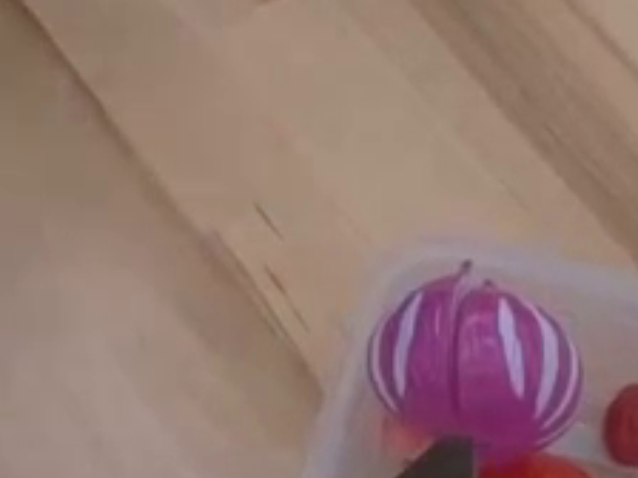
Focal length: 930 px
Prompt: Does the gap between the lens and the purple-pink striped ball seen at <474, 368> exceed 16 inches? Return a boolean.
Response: False

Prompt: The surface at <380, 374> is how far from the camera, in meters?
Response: About 0.237 meters from the camera.

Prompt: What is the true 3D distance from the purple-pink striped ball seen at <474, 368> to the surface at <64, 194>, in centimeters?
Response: Close to 17.6 centimeters.

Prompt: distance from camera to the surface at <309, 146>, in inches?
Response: That's 13.3 inches.

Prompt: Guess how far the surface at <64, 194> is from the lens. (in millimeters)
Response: I'd estimate 339 millimeters.

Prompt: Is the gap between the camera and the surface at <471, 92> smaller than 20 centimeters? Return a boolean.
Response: False

